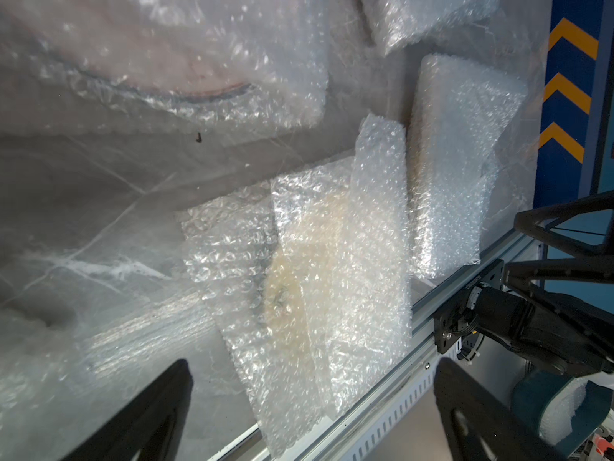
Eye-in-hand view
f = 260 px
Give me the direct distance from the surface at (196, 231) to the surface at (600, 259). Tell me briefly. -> Looks like 23.9 centimetres.
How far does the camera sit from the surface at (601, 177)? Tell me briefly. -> The surface at (601, 177) sits about 45.6 centimetres away.
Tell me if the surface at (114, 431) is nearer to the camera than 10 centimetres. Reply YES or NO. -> YES
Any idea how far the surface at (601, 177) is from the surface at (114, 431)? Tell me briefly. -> My estimate is 72.2 centimetres.
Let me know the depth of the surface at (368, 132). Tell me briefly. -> Looks like 16.8 centimetres.
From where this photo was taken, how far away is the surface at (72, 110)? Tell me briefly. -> 13.2 centimetres.
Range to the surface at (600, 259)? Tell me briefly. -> 13.8 centimetres.
